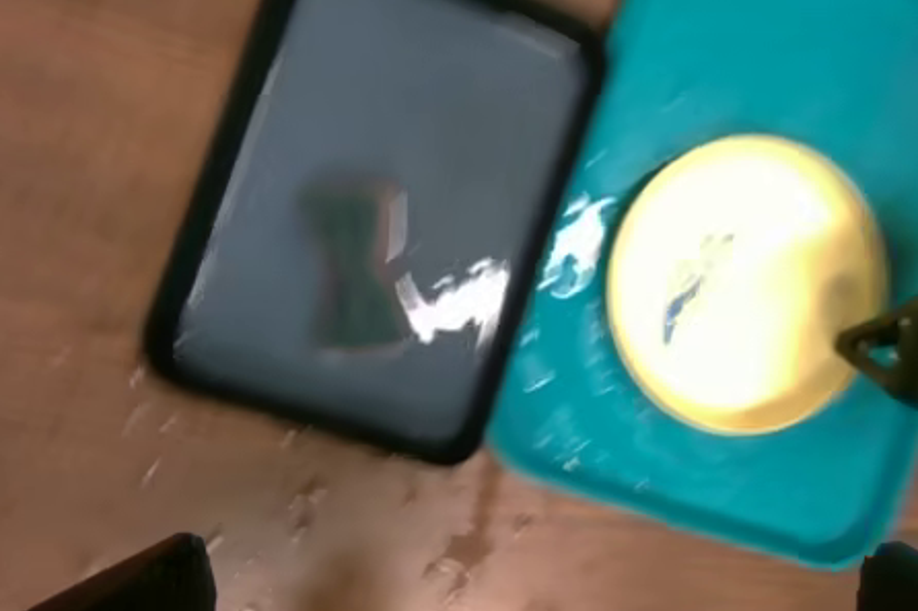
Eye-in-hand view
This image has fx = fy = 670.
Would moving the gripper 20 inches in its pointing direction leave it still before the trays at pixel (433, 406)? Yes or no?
No.
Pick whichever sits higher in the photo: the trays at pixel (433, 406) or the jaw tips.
The trays at pixel (433, 406).
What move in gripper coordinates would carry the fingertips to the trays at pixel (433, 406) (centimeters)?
6.2 centimeters left, 14.2 centimeters down, 27.0 centimeters forward.
